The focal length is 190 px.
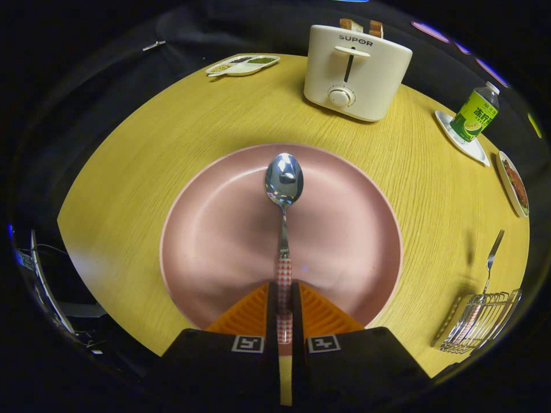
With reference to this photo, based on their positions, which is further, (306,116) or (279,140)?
(306,116)

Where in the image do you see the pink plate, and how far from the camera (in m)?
[212, 229], 0.161 m

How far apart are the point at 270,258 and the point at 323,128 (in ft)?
0.625

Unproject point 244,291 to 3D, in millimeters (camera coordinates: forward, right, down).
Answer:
(139, -26, 79)

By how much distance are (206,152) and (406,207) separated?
0.785 feet

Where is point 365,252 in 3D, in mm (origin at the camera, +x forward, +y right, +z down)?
(144, 77, 45)

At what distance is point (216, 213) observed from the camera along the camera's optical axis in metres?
0.167

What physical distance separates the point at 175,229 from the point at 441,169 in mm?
336

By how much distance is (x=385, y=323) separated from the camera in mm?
119

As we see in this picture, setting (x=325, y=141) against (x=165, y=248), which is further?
(x=325, y=141)

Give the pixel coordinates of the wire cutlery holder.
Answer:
[480,324]

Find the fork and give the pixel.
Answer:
(491, 258)

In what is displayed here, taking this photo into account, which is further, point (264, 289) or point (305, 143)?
point (305, 143)

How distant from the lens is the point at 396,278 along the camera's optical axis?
0.382 ft

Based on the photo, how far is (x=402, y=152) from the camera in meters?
0.198

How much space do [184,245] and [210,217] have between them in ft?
0.125

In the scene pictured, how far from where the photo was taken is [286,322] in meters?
0.120

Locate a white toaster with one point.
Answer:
(353, 71)

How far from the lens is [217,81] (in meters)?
0.320

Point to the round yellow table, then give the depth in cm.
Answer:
(144,161), 21.7 cm

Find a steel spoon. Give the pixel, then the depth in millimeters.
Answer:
[283,184], 166 millimeters

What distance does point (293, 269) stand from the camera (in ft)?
0.475

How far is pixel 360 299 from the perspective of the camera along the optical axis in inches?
4.96
